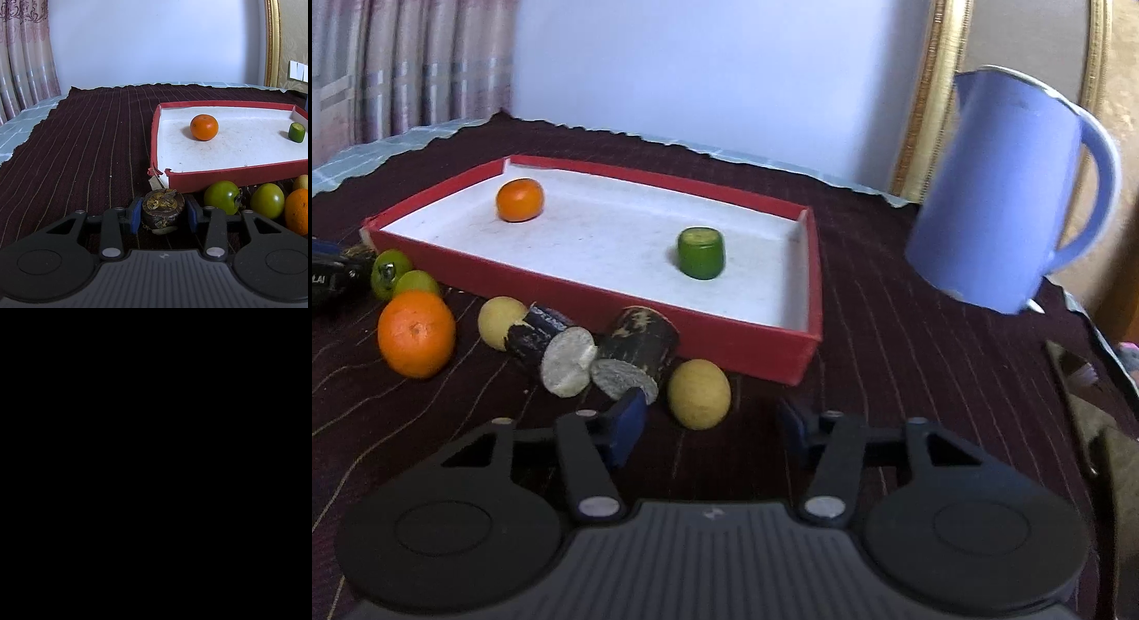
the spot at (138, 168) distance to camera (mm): 219
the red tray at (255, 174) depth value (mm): 158
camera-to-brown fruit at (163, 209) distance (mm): 128
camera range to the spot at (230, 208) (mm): 134
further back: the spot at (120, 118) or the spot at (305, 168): spot at (120, 118)
